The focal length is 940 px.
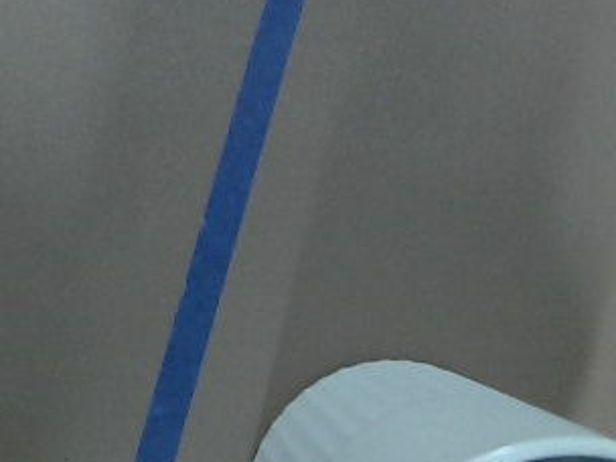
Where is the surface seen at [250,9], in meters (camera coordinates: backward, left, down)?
(-0.242, 0.015, -0.058)

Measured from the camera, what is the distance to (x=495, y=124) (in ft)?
0.84

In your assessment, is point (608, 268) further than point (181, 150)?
Yes

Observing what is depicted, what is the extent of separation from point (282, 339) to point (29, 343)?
6.5cm

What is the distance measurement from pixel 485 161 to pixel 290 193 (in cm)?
5.4

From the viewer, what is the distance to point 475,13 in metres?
0.26

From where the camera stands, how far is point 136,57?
0.24m

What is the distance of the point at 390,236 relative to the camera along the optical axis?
252 millimetres

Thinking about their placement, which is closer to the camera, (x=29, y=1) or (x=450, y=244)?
(x=29, y=1)

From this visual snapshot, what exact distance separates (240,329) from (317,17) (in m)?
0.08

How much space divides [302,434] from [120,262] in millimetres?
62

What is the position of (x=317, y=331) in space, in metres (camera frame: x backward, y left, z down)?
(-0.249, -0.002, 0.026)

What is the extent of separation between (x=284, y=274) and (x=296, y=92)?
0.05 metres

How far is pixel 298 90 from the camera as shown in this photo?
246 millimetres

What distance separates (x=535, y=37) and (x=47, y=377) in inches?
6.20

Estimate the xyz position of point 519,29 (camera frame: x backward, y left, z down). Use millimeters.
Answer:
(-258, -57, -55)

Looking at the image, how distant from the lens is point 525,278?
261 millimetres

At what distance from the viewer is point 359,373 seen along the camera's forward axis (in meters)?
0.24

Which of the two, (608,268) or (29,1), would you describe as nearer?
(29,1)

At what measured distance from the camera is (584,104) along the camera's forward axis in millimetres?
263

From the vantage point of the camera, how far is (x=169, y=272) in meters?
0.24
